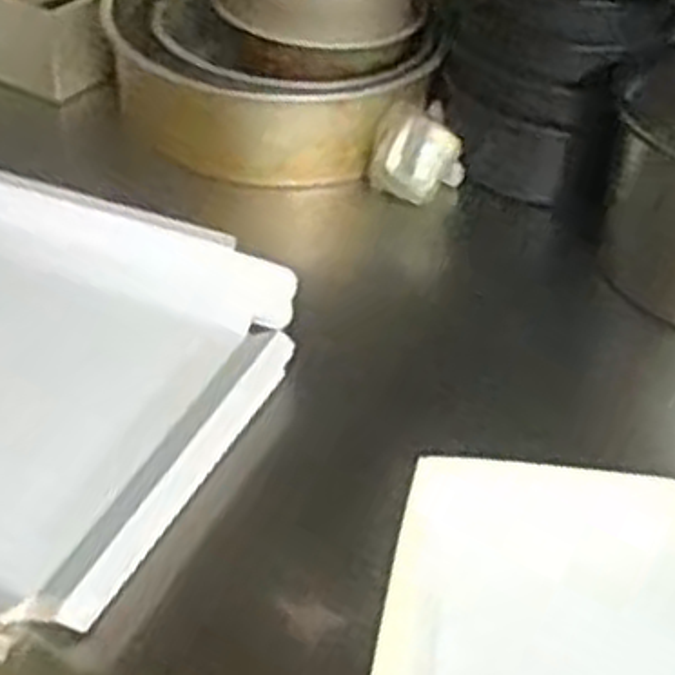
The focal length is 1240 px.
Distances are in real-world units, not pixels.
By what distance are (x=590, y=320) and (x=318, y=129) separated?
0.775 feet

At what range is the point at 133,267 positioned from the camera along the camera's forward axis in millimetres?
775

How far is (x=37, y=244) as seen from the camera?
2.590ft

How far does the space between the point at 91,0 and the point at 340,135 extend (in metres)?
0.222

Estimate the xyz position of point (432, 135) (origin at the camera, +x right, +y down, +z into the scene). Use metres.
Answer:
(0.066, -0.141, 0.852)

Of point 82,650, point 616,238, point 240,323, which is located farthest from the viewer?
point 616,238

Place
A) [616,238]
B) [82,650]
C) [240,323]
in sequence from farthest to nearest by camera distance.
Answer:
[616,238]
[240,323]
[82,650]

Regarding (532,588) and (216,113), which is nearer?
(532,588)

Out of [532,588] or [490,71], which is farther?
[490,71]

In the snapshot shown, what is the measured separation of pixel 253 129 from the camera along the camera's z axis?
0.878 metres

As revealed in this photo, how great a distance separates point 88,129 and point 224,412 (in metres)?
0.382

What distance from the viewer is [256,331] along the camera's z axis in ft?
2.415

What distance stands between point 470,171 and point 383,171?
2.88 inches

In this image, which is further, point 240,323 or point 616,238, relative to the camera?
point 616,238

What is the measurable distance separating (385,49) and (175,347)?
317mm

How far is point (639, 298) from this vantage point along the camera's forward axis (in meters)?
0.847

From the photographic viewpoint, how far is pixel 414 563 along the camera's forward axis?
1.936 feet

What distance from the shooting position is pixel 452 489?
24.48 inches

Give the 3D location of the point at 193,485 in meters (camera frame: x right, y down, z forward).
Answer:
(-0.075, 0.077, 0.655)

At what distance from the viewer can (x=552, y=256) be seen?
0.882 m

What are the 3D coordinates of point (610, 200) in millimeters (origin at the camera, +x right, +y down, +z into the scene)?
(183, -92, 819)

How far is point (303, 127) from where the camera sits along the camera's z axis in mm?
878

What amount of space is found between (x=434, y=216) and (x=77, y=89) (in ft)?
0.963
